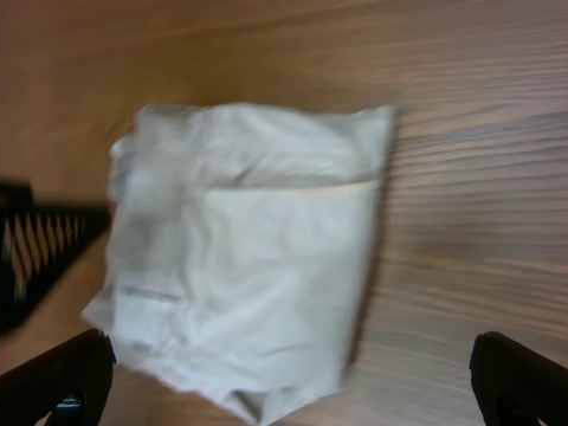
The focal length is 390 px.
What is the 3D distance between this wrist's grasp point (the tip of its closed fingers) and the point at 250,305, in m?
0.213

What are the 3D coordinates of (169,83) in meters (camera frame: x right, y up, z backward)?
(-0.125, 0.142, -0.421)

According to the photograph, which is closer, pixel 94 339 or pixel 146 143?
pixel 94 339

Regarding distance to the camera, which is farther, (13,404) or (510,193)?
(510,193)

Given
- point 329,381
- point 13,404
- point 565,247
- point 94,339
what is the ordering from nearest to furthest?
point 13,404 < point 94,339 < point 565,247 < point 329,381

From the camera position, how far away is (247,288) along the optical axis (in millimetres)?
302

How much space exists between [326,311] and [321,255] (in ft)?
0.155

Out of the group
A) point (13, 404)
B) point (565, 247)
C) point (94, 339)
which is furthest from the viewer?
point (565, 247)

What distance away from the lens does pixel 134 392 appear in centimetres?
45.6

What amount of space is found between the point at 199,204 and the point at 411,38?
0.222 metres

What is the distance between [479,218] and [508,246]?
1.16 inches

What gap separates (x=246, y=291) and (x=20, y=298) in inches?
6.15

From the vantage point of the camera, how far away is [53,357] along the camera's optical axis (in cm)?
7.6

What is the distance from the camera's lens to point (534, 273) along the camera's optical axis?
0.284 m

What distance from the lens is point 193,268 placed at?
31.3cm

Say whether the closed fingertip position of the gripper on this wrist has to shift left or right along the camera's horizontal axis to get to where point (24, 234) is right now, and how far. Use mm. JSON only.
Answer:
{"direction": "left", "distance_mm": 123}

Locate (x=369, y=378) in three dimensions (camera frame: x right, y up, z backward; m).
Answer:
(0.076, -0.146, -0.339)

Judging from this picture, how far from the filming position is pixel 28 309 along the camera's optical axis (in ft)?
0.598

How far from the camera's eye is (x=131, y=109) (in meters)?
0.445

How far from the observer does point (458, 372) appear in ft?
1.012

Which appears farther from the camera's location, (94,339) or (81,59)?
(81,59)

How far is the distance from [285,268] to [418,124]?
0.161 meters

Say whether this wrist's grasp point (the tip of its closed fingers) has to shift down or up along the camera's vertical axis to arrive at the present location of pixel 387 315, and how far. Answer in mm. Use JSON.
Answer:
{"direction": "down", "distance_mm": 54}

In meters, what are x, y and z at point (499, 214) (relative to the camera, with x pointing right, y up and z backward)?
(0.168, -0.001, -0.293)

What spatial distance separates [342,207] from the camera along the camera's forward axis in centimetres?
28.1

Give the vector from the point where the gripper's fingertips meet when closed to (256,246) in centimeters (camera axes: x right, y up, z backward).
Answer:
(-2.3, 0.8, -20.2)

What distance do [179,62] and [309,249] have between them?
0.264 metres
